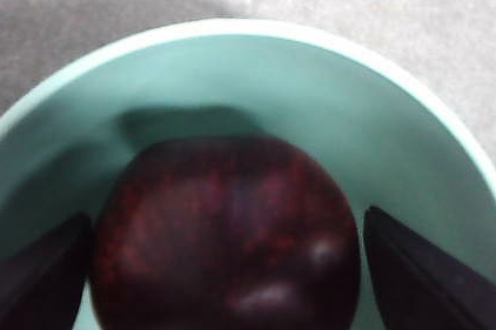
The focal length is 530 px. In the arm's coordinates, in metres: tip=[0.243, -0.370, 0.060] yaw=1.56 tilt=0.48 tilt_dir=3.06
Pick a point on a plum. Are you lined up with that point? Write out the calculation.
Plum: at (225, 267)
Spot straight below the gripper: (234, 225)
Error right in the image: about -0.003 m
Error up in the image: about -0.004 m
Image right, in the arm's axes = (cos(yaw), sin(yaw)) = (cos(1.56), sin(1.56)) = (0.011, 1.000)
Image up, in the arm's axes = (-sin(yaw), cos(yaw)) = (-1.000, 0.011)
Move = error right * image right + error up * image up = -0.003 * (0.011, 1.000) + (-0.004) * (-1.000, 0.011) = (0.004, -0.003) m
Target = tip + move = (0.243, -0.370) + (0.004, -0.003) = (0.247, -0.373) m
Length of the move = sqrt(0.004^2 + (-0.003)^2) = 0.005 m
Lined up (within 0.02 m)? 0.005 < 0.02, so yes
